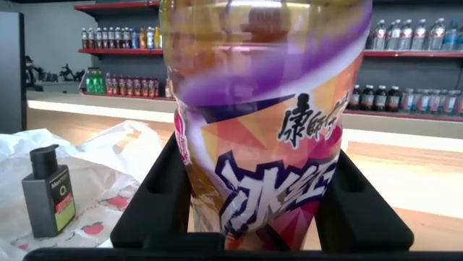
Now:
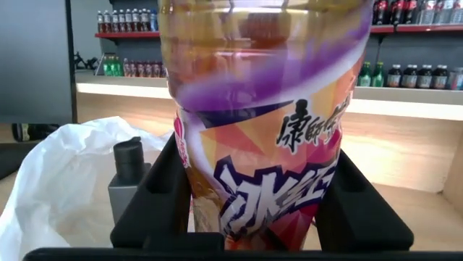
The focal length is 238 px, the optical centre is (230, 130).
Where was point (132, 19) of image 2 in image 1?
[114, 36]
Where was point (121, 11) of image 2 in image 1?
[104, 29]
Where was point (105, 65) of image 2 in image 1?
[87, 79]
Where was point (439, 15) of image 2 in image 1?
[389, 42]
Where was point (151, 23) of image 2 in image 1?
[132, 41]
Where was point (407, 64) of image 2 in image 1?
[366, 84]
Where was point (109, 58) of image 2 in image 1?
[92, 72]
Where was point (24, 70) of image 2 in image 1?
out of view
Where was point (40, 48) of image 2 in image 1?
out of view
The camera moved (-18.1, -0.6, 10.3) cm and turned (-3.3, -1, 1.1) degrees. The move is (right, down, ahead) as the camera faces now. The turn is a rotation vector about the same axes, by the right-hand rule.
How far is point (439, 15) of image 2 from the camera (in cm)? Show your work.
Match in image 1: (389, 42)
Lens distortion: small
Corrected for the turn = (389, 42) rotated by (3.3, 1, -1.1) degrees = (397, 22)
Disparity in x = 397 − 439 = -42 px
Pixels from centre = 397 − 230 = 167 px
Depth = (focal length × move right − pixels from centre × move ahead) / disparity = (238 × (-18.1) − 167 × 10.3) / (-42) = (-4307.8 − 1720.1) / (-42) = -6027.9 / (-42) = 143.5 cm
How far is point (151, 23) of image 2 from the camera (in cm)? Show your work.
Match in image 1: (132, 41)
Lens distortion: small
Corrected for the turn = (132, 41) rotated by (3.3, 1, -1.1) degrees = (133, 28)
Disparity in x = 133 − 151 = -18 px
Pixels from centre = 133 − 230 = -97 px
Depth = (focal length × move right − pixels from centre × move ahead) / disparity = (238 × (-18.1) − (-97) × 10.3) / (-18) = (-4307.8 − (-999.1)) / (-18) = -3308.7 / (-18) = 183.8 cm
